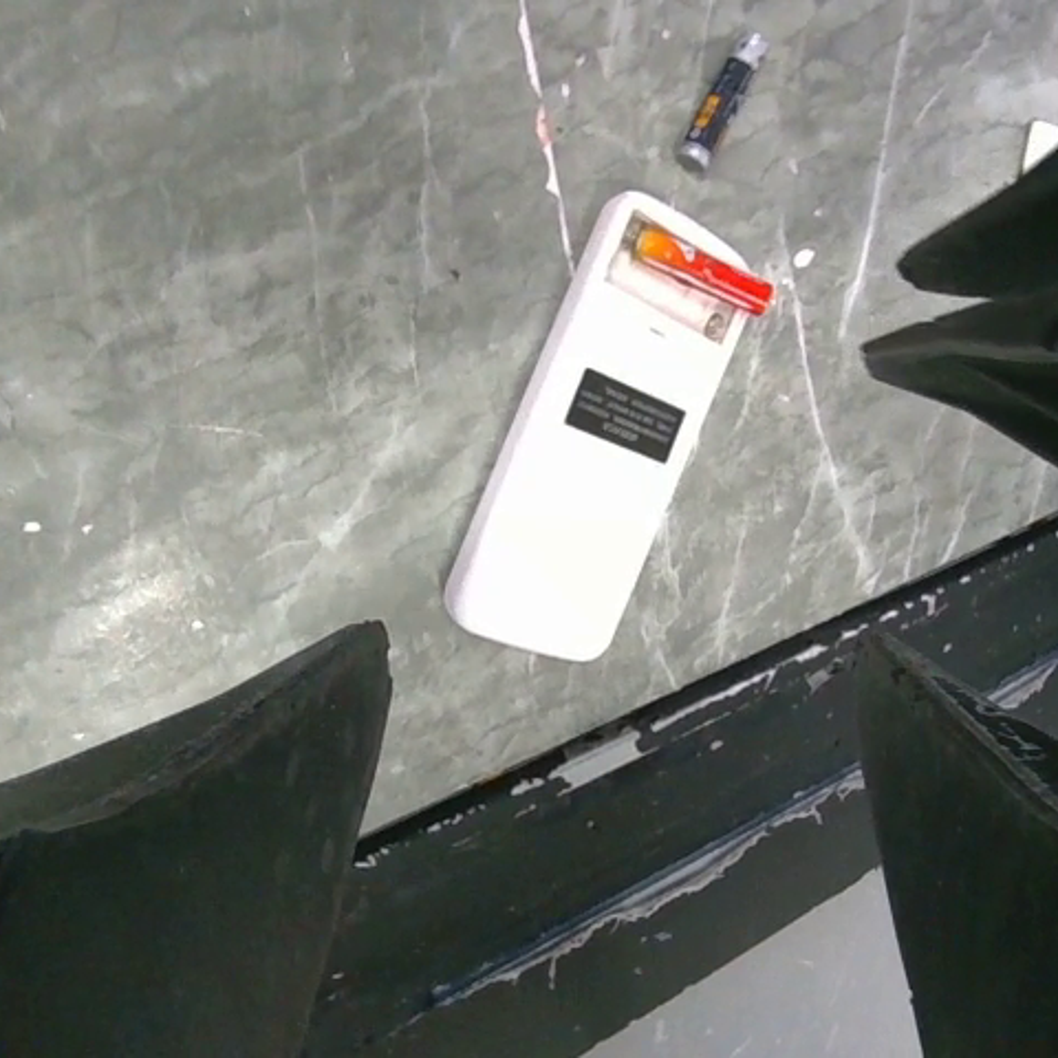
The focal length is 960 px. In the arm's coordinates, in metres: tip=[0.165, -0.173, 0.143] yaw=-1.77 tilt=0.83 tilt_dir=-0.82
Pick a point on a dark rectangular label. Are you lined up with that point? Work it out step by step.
Dark rectangular label: at (616, 413)
Going straight down, the gripper lands at: (370, 495)
Gap right in the picture ≈ 0.065 m
Gap up in the picture ≈ 0.020 m
Picture right, in the arm's axes = (cos(yaw), sin(yaw)) = (cos(-1.77), sin(-1.77)) = (-0.198, -0.980)
Picture up, in the arm's axes = (-sin(yaw), cos(yaw)) = (0.980, -0.198)
Move = gap right × picture right + gap up × picture up = 0.065 × (-0.198, -0.980) + 0.020 × (0.980, -0.198) = (0.007, -0.068) m
Target = tip + move = (0.165, -0.173) + (0.007, -0.068) = (0.172, -0.241) m
Distance to move = √(0.007² + (-0.068)²) = 0.068 m
Lined up (within 0.02 m)? 0.068 ≥ 0.02, so no
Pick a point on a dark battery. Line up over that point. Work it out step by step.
Dark battery: at (719, 104)
Going straight down, the gripper lands at: (370, 495)
Gap right in the picture ≈ 0.103 m
Gap up in the picture ≈ 0.107 m
Picture right, in the arm's axes = (cos(yaw), sin(yaw)) = (cos(-1.77), sin(-1.77)) = (-0.198, -0.980)
Picture up, in the arm's axes = (-sin(yaw), cos(yaw)) = (0.980, -0.198)
Move = gap right × picture right + gap up × picture up = 0.103 × (-0.198, -0.980) + 0.107 × (0.980, -0.198) = (0.084, -0.122) m
Target = tip + move = (0.165, -0.173) + (0.084, -0.122) = (0.249, -0.295) m
Distance to move = √(0.084² + (-0.122)²) = 0.148 m
Lined up before moving (within 0.02 m)? 0.148 ≥ 0.02, so no
